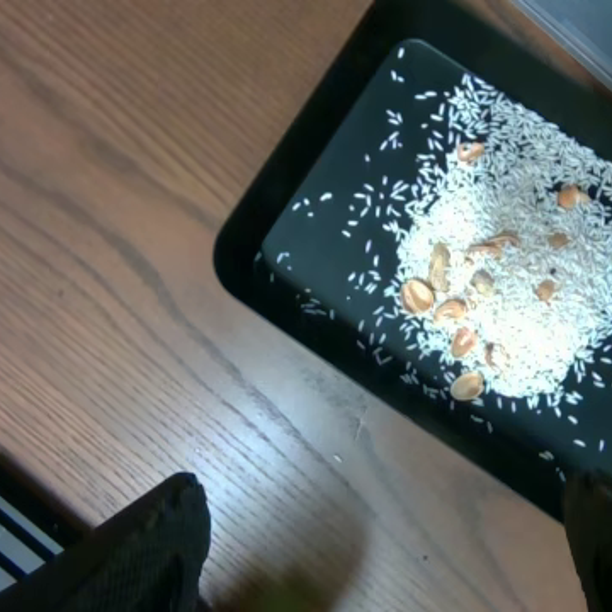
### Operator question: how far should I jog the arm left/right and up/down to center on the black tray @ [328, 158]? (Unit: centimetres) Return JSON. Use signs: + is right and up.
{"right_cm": -2.9, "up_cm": 0.9}

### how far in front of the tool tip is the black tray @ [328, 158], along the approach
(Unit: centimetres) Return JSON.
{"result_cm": 25.2}

